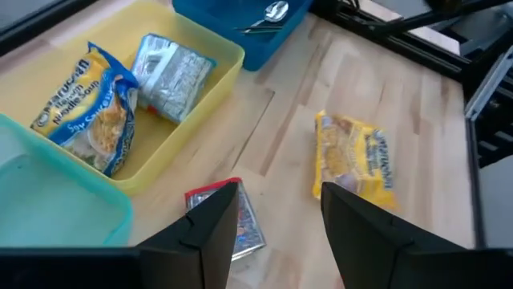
> In a horizontally flipped copy of this photo, is the blue-yellow noodle packet @ (84, 112) to the left or right of the silver packet @ (171, 72)?
right
> Which way, left or right in the camera view, would the blue-yellow noodle packet @ (84, 112) need to slide to close the horizontal gap with the yellow ramen packet @ (357, 156)?
right
> A bar sliding in from the left side of the image would reach which one last, the silver packet @ (171, 72) or the yellow ramen packet @ (357, 156)?
the yellow ramen packet
> Which is safer from a crop that removes the bottom part of the photo, the blue-yellow noodle packet @ (84, 112) or the yellow ramen packet @ (357, 156)?
the blue-yellow noodle packet
